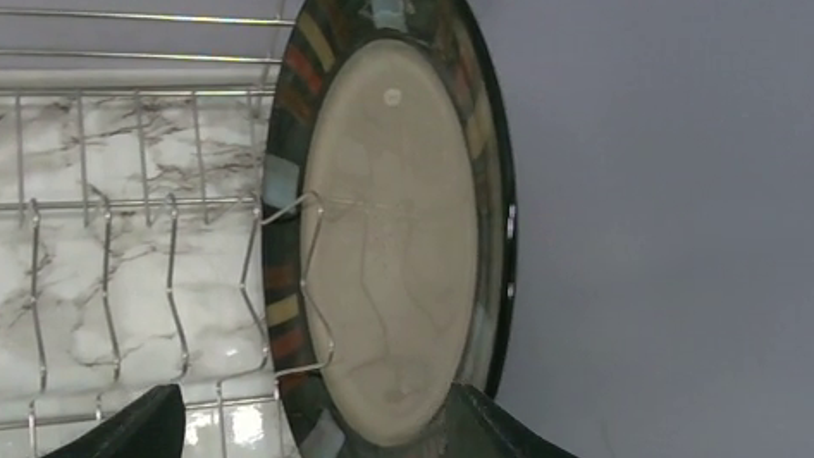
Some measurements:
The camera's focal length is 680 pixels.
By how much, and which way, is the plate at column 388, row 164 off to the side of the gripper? It comes to 0.026 m to the right.
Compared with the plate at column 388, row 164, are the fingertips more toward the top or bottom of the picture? The fingertips are nearer the bottom of the picture than the plate at column 388, row 164.
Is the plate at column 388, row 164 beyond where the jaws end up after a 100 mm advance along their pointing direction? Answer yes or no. Yes.
